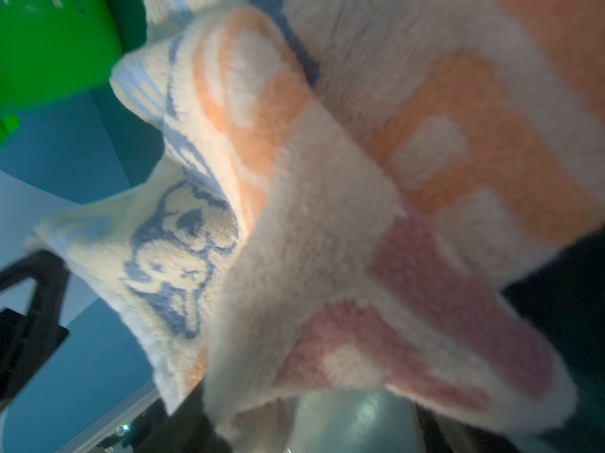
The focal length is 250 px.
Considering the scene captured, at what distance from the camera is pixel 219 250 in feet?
0.388

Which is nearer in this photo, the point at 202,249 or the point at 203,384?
the point at 203,384

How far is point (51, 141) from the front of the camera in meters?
0.444

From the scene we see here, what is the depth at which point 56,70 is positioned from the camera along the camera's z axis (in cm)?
17.7

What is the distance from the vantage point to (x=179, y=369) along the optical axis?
0.126 meters

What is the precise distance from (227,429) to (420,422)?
0.061 metres

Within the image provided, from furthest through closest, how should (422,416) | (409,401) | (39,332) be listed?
(39,332)
(409,401)
(422,416)

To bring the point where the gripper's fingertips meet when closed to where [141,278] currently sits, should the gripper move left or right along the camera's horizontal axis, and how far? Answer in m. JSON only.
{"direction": "left", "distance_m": 0.085}

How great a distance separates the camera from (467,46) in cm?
4.6

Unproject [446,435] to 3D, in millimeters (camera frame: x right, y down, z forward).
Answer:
(39, 52, 68)

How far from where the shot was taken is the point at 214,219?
0.387 feet

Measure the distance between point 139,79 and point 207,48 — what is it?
6.8 centimetres

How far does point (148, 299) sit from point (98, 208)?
0.190 feet

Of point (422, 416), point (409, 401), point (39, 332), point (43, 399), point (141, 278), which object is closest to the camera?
point (422, 416)

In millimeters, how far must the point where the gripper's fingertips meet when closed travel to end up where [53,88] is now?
238

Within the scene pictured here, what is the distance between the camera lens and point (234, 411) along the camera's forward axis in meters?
0.068

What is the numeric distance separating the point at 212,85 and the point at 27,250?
16.5 centimetres

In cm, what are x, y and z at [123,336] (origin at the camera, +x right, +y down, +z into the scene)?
(-43.8, 25.3, 67.8)

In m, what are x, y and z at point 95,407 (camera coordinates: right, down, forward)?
(-0.524, 0.432, 0.717)

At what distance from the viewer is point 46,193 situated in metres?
0.472

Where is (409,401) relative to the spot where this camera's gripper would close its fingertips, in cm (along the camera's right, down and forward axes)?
(3.8, 2.2, 0.8)

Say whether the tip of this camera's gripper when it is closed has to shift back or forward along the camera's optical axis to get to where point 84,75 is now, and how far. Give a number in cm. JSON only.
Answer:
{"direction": "forward", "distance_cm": 9.2}

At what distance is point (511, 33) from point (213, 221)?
11.3 centimetres

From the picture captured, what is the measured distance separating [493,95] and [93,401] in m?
0.964

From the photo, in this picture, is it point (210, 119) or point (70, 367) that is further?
point (70, 367)

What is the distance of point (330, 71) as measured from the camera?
0.060 m

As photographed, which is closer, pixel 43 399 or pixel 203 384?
pixel 203 384
